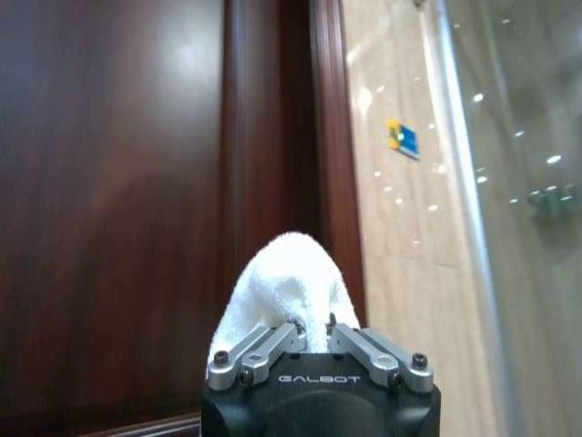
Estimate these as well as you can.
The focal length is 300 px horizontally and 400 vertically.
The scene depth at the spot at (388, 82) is 77.7 cm.
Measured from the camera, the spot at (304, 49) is 64.9 cm away.
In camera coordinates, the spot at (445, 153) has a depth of 88.4 cm.
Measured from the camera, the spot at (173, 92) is 54.1 cm away.
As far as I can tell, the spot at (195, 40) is 59.1 cm from the camera.
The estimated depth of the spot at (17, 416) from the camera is 34.3 cm.
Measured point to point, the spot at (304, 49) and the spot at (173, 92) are 28.7 cm apart.
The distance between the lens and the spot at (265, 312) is 17.4 cm.
